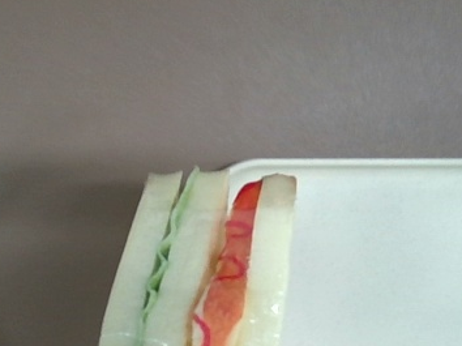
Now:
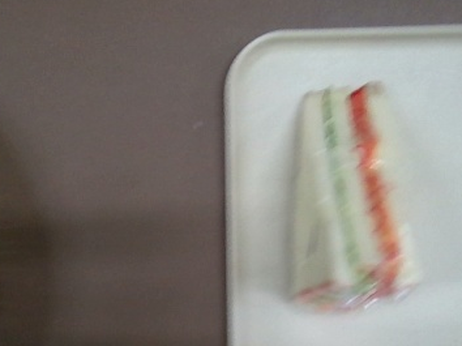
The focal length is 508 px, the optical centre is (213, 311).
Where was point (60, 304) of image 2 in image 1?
out of view
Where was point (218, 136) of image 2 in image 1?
hidden
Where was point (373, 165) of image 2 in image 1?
moved
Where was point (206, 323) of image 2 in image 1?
out of view
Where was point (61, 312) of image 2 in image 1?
out of view
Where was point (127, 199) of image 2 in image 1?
[79, 339]
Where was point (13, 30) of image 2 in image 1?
out of view
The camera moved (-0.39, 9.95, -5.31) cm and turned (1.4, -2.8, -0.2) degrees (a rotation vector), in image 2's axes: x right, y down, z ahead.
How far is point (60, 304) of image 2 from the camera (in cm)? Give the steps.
In image 1: out of view, so can't triangulate
Depth ≈ 37.1 cm
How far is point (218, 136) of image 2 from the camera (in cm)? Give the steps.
In image 1: hidden, so can't triangulate
Depth ≈ 33.3 cm
